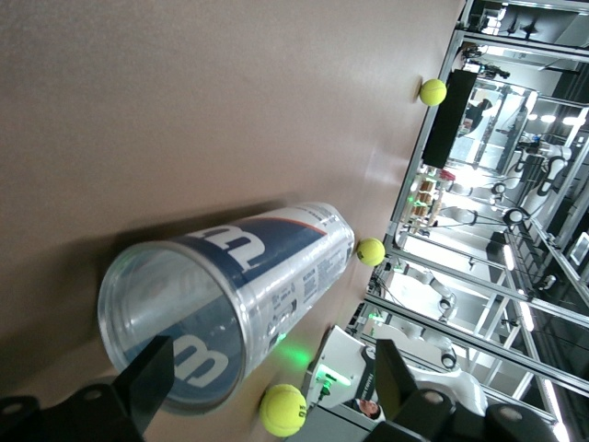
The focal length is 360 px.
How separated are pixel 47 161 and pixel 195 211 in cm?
9.0

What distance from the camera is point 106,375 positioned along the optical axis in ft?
0.583

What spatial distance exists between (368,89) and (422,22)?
0.322 m

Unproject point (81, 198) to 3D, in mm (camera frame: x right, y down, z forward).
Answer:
(-81, -10, 132)

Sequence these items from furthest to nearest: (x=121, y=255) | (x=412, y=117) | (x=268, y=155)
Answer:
1. (x=412, y=117)
2. (x=268, y=155)
3. (x=121, y=255)

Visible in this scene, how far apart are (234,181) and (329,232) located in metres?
0.076

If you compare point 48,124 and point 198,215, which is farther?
point 198,215

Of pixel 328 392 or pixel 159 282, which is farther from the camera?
pixel 328 392

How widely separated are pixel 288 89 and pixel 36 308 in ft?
0.660

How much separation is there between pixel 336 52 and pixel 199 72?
0.620 ft

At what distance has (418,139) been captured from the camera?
177.7cm

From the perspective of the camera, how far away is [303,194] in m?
0.364

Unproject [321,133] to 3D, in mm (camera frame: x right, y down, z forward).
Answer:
(24, -91, 353)

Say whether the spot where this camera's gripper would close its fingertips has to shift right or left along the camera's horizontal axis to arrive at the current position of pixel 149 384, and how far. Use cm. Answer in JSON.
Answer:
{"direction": "left", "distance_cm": 4.3}

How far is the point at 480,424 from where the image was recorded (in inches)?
3.99

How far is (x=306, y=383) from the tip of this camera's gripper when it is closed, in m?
0.711

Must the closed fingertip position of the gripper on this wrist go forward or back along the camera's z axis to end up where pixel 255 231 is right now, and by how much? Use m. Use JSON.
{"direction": "forward", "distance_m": 0.024}

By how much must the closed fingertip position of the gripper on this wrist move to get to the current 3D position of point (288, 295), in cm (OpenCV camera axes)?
(0.6, -2.7, 1.6)

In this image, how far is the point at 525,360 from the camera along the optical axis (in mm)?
1373

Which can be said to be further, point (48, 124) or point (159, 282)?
point (159, 282)

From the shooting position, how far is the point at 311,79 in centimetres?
28.8

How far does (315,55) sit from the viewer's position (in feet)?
0.913

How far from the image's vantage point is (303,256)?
0.671 feet

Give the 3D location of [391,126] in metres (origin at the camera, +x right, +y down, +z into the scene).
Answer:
(0.193, -0.202, 0.731)

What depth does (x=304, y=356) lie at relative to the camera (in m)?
0.696

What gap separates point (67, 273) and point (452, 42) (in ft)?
5.907

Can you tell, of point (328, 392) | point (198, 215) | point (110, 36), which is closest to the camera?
point (110, 36)
